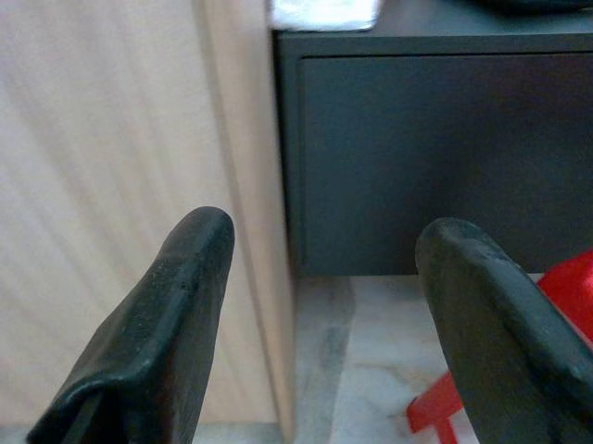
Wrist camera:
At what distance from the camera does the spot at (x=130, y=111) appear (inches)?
Around 8.1 inches.
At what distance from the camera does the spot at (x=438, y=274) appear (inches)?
Around 3.6 inches.
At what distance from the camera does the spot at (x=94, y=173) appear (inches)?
Around 9.2 inches.
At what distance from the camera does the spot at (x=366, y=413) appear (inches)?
Around 24.6 inches.
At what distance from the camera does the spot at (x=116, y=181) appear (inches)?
Around 9.3 inches.
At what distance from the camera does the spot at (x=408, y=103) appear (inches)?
Around 14.7 inches.
